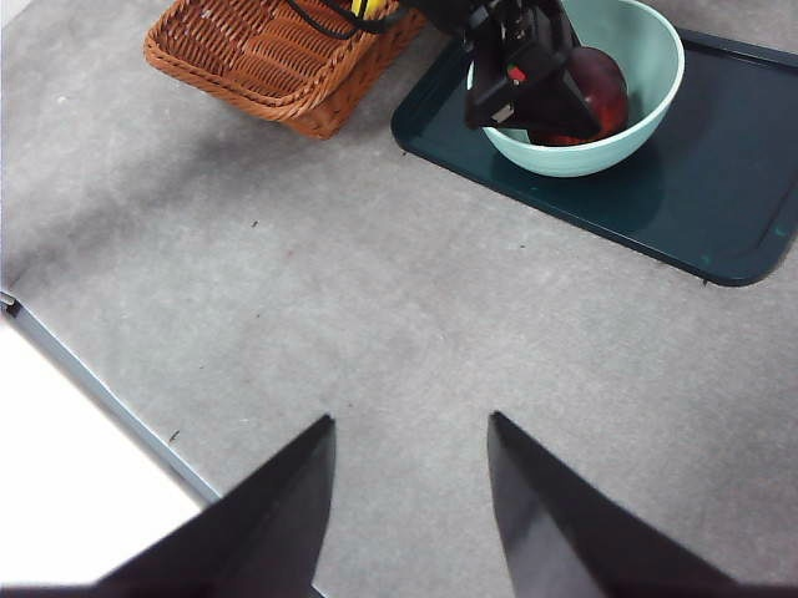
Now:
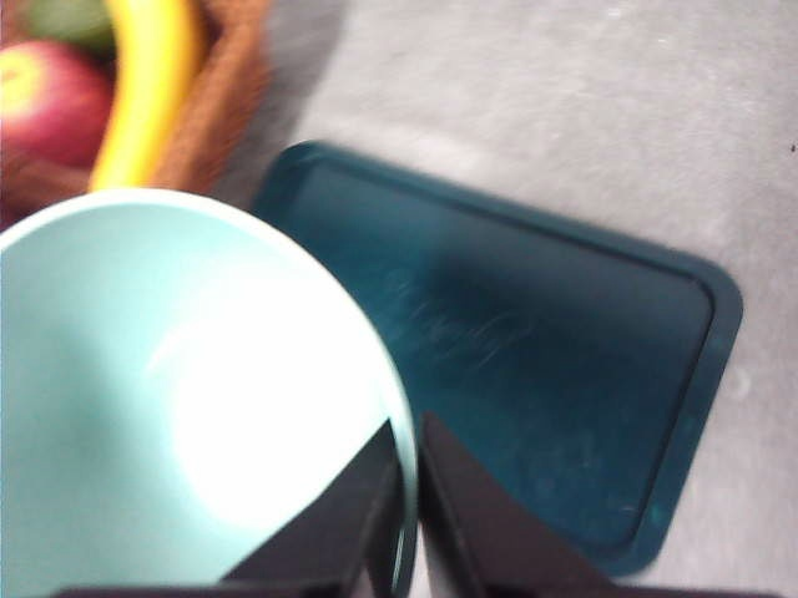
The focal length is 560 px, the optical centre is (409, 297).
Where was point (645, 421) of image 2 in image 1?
[774, 173]
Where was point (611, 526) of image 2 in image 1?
[736, 242]
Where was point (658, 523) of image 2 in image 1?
[779, 239]
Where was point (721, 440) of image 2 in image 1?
out of view
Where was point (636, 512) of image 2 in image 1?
[759, 234]
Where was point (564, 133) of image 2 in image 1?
out of view
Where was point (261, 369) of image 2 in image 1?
out of view
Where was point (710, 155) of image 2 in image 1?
out of view
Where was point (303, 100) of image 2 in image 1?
out of view
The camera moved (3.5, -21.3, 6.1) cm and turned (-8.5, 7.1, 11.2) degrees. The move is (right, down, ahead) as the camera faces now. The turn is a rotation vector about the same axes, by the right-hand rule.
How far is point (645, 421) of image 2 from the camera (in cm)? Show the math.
Same point in image 1: (774, 173)
Lens distortion: small
Corrected for the turn = (774, 173) rotated by (8.5, -7.1, -11.2) degrees = (661, 32)
Shift in y = 32 - 421 = -389 px
Pixels from centre = 32 - 297 = -265 px
Depth = (focal length × move down - pixels from centre × move ahead) / shift = (560 × (-21.3) - (-265) × 6.1) / (-389) = (-11928 - (-1616.5)) / (-389) = -10311.5 / (-389) = 26.5 cm
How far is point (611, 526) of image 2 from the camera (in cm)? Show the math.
Same point in image 1: (736, 242)
Lens distortion: small
Corrected for the turn = (736, 242) rotated by (8.5, -7.1, -11.2) degrees = (634, 108)
Shift in y = 108 - 526 = -418 px
Pixels from centre = 108 - 297 = -189 px
Depth = (focal length × move down - pixels from centre × move ahead) / shift = (560 × (-21.3) - (-189) × 6.1) / (-418) = (-11928 - (-1152.9)) / (-418) = -10775.1 / (-418) = 25.8 cm
